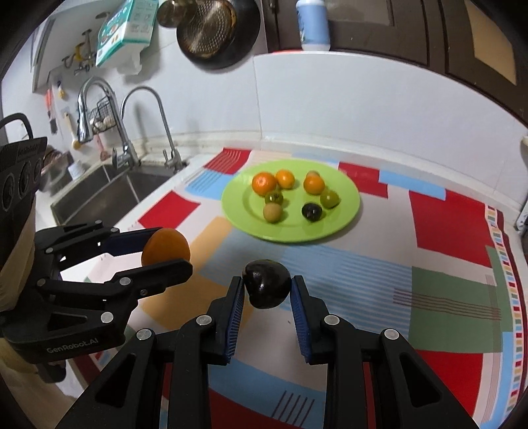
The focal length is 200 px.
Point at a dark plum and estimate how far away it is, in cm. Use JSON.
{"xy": [266, 288], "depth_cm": 10.5}
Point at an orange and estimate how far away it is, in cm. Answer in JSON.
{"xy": [166, 247], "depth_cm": 12.6}
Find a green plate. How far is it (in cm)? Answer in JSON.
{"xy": [346, 214], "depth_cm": 26.4}
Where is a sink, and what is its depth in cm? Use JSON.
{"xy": [99, 191], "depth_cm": 52.1}
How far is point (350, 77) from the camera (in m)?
0.28
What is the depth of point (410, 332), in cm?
15.2
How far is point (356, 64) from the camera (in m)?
0.25
